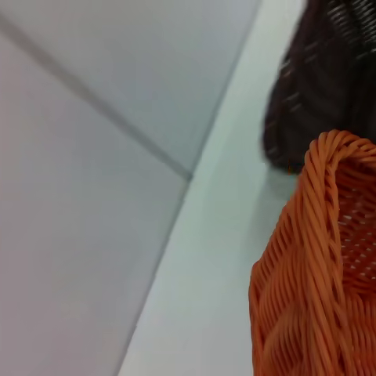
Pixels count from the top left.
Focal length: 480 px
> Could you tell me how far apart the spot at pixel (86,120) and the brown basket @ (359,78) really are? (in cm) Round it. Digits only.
28
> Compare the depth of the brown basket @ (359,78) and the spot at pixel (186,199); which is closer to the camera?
brown basket @ (359,78)
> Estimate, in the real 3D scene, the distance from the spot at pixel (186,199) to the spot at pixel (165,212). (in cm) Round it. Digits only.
3
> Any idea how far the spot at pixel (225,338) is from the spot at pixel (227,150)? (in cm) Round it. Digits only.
21
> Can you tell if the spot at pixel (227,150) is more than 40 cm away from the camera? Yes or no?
Yes
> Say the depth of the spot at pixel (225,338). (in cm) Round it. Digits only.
47
